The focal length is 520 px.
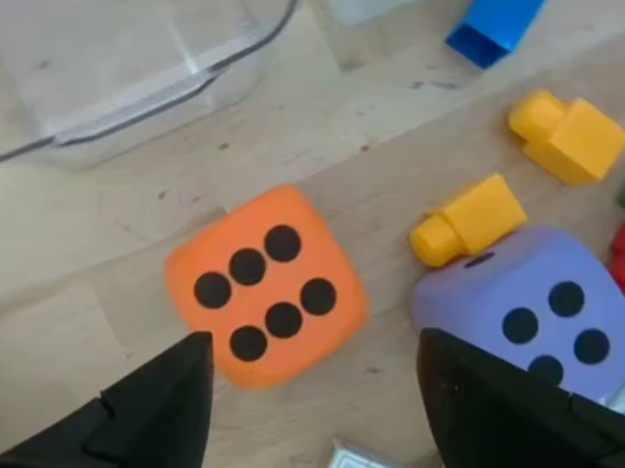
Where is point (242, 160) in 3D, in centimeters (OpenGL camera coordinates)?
(-4.3, 4.4, -30.9)

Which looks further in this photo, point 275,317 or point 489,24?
point 489,24

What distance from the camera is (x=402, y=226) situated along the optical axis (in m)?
0.316

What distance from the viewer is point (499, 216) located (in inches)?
11.40

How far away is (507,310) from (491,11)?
161mm

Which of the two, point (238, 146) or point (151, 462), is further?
point (238, 146)

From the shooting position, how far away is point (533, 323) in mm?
242

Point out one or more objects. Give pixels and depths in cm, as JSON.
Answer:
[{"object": "orange die", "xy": [264, 288], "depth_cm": 23.3}]

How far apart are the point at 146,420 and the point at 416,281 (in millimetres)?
266

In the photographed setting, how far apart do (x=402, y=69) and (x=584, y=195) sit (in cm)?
13.1

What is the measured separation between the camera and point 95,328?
0.307 metres

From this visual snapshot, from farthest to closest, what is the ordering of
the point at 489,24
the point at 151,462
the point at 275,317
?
the point at 489,24 > the point at 275,317 > the point at 151,462

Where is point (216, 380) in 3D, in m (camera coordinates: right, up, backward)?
(-0.060, -0.091, -0.312)

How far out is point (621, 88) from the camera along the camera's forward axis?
320 mm

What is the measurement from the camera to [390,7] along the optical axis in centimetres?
31.2

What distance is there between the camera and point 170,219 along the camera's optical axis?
30.8 centimetres

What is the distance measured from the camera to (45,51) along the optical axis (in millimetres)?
300

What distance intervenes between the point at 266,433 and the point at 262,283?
13.1 centimetres
